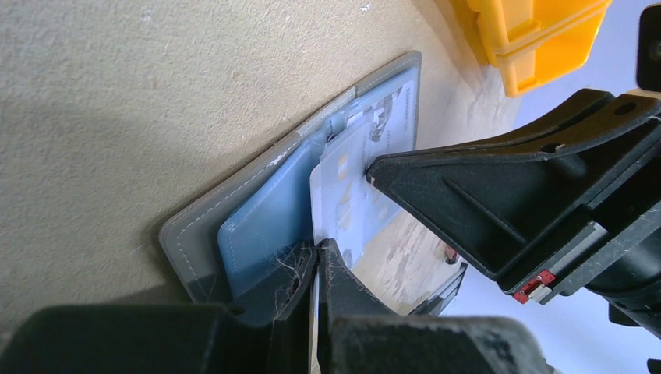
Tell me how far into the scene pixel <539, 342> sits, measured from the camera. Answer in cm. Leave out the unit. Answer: 62.6
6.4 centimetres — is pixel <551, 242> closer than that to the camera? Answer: No.
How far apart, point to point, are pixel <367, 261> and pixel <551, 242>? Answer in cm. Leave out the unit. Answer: 12.1
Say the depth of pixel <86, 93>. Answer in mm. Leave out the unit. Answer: 70
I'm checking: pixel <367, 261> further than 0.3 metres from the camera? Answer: No.
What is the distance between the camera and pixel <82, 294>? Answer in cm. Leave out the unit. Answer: 8.3
